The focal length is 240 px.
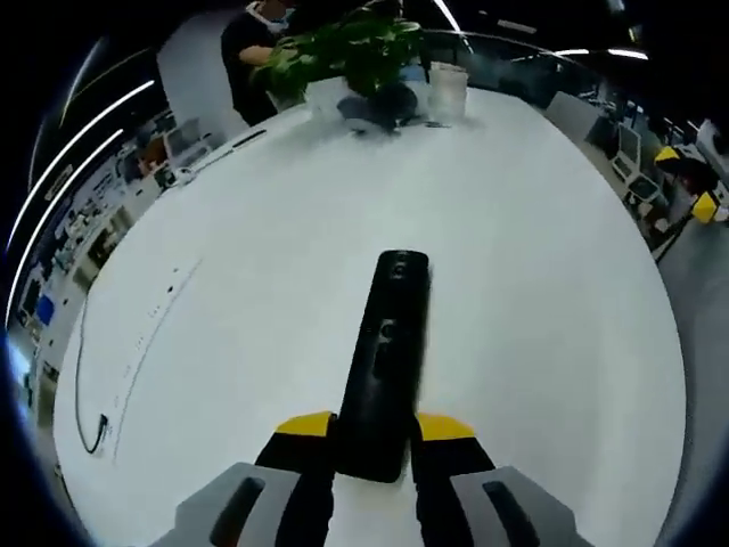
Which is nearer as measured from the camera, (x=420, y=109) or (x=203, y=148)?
(x=420, y=109)

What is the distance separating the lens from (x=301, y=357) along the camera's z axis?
0.507 feet

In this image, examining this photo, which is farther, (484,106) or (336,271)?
(484,106)

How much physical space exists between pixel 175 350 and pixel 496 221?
338mm

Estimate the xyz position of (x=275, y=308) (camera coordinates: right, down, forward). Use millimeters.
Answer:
(-82, 10, 180)

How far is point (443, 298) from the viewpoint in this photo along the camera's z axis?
0.554ft

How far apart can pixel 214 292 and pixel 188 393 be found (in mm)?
103

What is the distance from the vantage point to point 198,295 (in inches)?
7.91

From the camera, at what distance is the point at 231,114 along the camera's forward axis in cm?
152.6

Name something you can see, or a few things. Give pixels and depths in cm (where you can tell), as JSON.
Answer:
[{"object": "person", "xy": [256, 46]}, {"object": "clear jug", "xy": [447, 91]}, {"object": "white table", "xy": [262, 295], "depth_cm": 18.9}, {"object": "long black remote control", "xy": [387, 359], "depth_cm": 12.6}, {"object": "potted green plant", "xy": [353, 52]}, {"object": "black cable", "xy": [100, 432]}]

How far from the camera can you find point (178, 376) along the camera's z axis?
0.495 ft

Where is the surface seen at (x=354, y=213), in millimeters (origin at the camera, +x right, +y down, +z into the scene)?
(-23, -83, 235)

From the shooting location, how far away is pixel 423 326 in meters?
0.157

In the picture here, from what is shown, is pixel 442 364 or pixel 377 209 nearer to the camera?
pixel 442 364

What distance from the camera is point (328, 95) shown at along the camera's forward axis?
1.210 feet

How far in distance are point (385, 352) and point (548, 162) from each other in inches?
16.74

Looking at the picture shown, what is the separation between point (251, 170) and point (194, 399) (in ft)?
1.333

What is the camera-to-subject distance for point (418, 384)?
13.7cm
